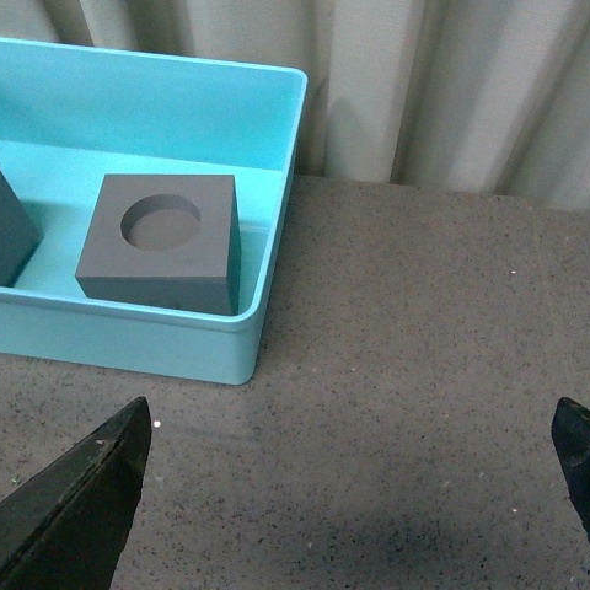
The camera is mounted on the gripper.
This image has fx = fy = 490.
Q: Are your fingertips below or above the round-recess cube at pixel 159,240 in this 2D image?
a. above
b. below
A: b
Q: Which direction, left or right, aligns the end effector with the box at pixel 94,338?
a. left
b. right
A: a
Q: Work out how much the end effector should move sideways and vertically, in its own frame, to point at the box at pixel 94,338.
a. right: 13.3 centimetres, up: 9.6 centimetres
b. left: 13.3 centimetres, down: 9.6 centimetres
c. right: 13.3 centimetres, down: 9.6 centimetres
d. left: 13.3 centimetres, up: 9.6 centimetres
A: b
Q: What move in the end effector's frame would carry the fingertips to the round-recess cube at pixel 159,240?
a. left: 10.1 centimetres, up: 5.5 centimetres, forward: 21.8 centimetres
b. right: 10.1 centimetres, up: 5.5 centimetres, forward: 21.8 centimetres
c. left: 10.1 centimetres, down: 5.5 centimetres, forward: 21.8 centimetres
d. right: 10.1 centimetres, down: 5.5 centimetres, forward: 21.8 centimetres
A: c
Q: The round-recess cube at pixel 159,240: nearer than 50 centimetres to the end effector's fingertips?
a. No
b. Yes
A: b
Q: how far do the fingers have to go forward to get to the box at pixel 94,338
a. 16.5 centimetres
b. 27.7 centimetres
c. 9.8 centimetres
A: a
